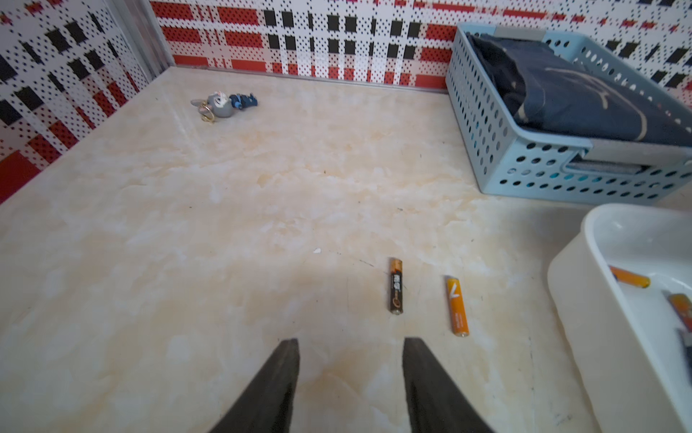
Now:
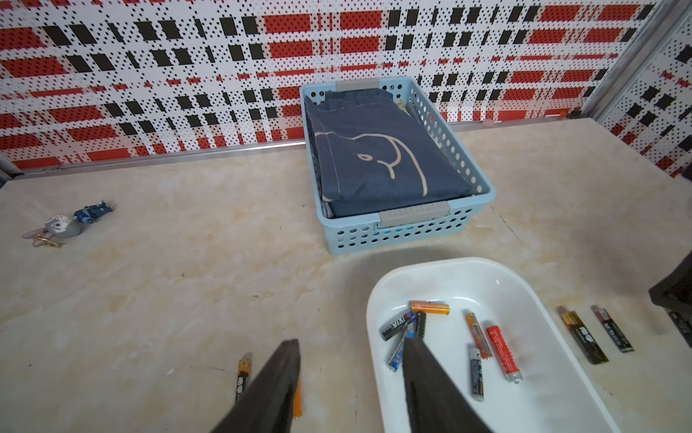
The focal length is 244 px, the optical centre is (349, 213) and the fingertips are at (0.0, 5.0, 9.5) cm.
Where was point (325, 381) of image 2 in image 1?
[490, 311]
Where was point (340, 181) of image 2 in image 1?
[546, 93]
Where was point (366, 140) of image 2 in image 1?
[555, 72]
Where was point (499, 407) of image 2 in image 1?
out of view
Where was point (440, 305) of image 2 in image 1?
[638, 275]
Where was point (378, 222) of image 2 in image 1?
[588, 148]
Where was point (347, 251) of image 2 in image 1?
[502, 192]
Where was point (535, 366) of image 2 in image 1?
out of view
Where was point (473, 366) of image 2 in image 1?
[689, 353]
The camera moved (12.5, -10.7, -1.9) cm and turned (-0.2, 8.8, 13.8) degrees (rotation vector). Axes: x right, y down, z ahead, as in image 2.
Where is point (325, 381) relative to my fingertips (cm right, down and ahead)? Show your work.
Same point in image 1: (490, 311)
Lens distortion: small
Corrected for the turn = (490, 311) rotated by (0.2, -8.8, -13.8) degrees = (461, 273)
Parallax in x = 461 - 325 = 136 px
Pixels from centre = 461 - 349 = 112 px
Depth = (focal length * move right - pixels from centre * move ahead) / parallax = (244 * 12.5 - 112 * (-1.9)) / 136 = (3050 - (-212.8)) / 136 = 3262.8 / 136 = 24.0 cm
Right of the camera: about -2.3 cm
Down from the camera: about 15.5 cm
Offset = (right, down, depth) - fingertips = (-2.3, 15.5, 24.0) - (0.0, 5.0, 9.5) = (-2.3, 10.5, 14.5) cm
Would closing now pinch that exact spot? no
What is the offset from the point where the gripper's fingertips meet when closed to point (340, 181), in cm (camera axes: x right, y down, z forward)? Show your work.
Same point in image 1: (546, 93)
Lens distortion: small
Corrected for the turn = (546, 93) rotated by (0.2, -8.8, -13.8) degrees = (461, 68)
Parallax in x = 461 - 340 = 121 px
Pixels from centre = 461 - 349 = 112 px
Depth = (focal length * move right - pixels from centre * move ahead) / parallax = (244 * 12.5 - 112 * (-1.9)) / 121 = (3050 - (-212.8)) / 121 = 3262.8 / 121 = 27.0 cm
Right of the camera: about -1.0 cm
Down from the camera: about -3.3 cm
Offset = (right, down, depth) - fingertips = (-1.0, -3.3, 27.0) - (0.0, 5.0, 9.5) = (-1.0, -8.3, 17.5) cm
Would closing now pinch that exact spot? no
